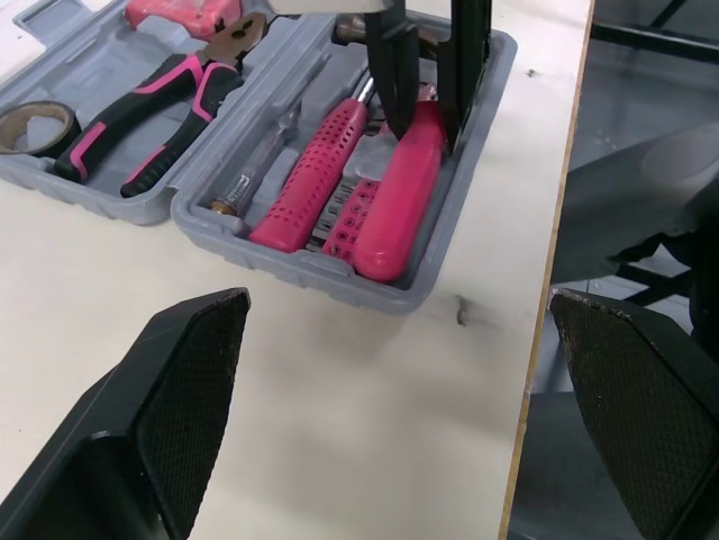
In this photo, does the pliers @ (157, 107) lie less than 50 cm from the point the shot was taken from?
Yep.
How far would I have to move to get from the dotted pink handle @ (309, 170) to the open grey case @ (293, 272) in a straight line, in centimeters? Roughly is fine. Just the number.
5
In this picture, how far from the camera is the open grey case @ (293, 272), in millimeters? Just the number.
186
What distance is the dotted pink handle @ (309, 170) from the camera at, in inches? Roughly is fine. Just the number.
8
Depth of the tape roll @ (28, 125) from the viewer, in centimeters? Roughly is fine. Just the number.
24
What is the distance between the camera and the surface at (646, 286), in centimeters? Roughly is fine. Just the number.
88
